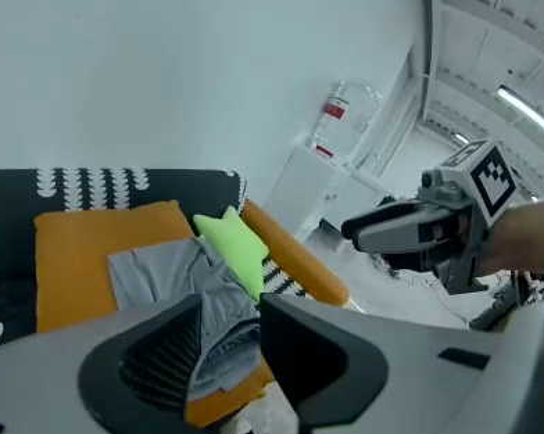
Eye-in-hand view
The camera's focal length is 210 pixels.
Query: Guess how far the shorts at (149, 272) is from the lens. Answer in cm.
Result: Its depth is about 31.1 cm.
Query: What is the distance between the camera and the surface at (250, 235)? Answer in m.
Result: 0.800 m or so.
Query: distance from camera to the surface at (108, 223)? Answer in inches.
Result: Its depth is about 14.6 in.
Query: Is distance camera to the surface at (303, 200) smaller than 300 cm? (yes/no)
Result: yes
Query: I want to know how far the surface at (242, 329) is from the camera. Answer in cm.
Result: Depth: 32.4 cm.
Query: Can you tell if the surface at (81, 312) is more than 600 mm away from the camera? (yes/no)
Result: no
